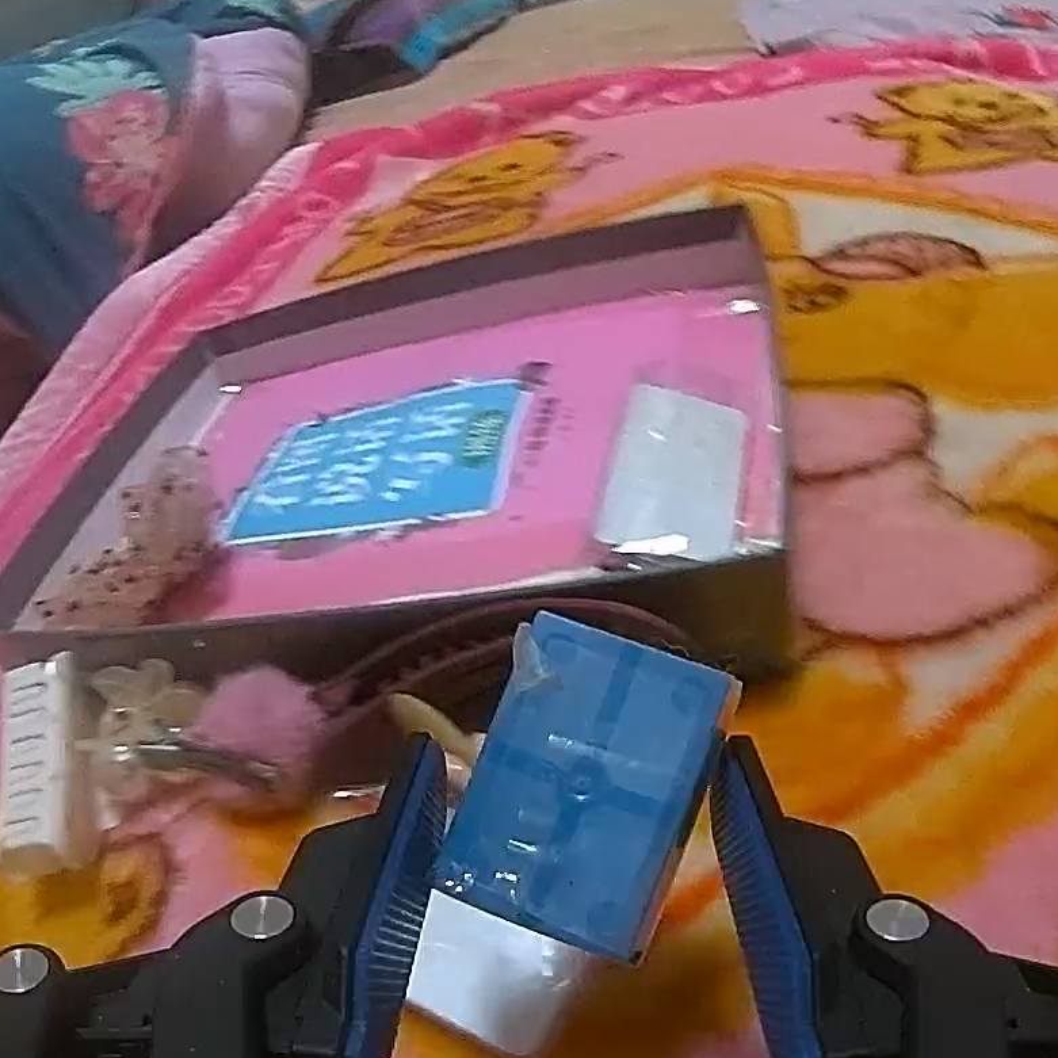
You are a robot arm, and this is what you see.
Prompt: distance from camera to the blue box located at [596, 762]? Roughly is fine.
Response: Looking through the camera, the blue box located at [596, 762] is about 4 in away.

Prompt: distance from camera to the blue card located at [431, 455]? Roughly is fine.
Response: Looking through the camera, the blue card located at [431, 455] is about 12 in away.

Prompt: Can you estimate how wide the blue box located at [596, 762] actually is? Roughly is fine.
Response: The physical width of the blue box located at [596, 762] comes out to 1 in.

